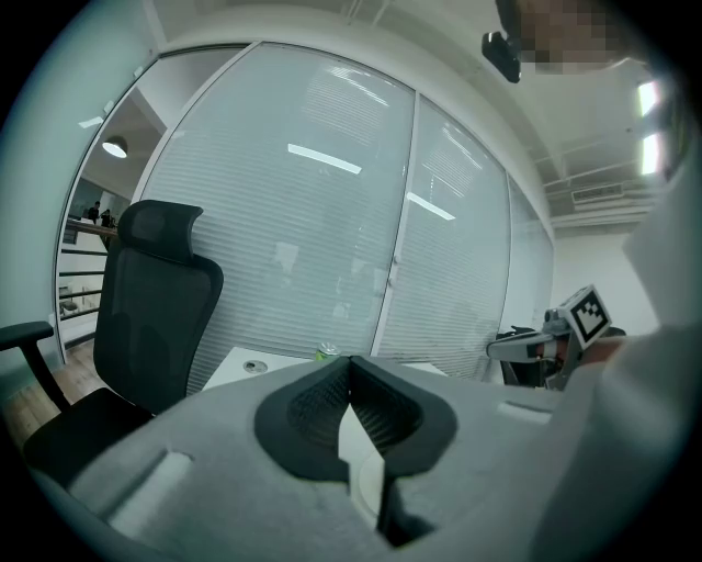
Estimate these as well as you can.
> In this picture, how far from the camera is the surface at (280, 199), in mm? No need to be exact. Don't use digits.
five hundred thirty-two millimetres
> If you measured from the camera, would the surface at (486, 223) or the surface at (363, 270) be closer?
the surface at (363, 270)
> Which is further into the scene, the surface at (255, 172) or the surface at (382, 128)?
the surface at (382, 128)
> does the surface at (409, 166) exceed 1000 millimetres in distance from the camera
no
> Need depth of the surface at (450, 361) from the camera. (in mm) No need to be exact. Don't use digits.
eight hundred twenty-nine millimetres
> How much is the distance from the surface at (486, 223) to the surface at (255, 172), in mm? No need to be exact. Don't use digits.
one thousand three hundred twenty-four millimetres
> How distant is the surface at (382, 128) from the surface at (409, 166), in mm? No need to be exact. Don't use digits.
two hundred thirty-five millimetres
> Please compute the straight-line distance between the surface at (280, 199) and the surface at (363, 270). (in mm) No need to be exact. Don't use digits.
four hundred seven millimetres
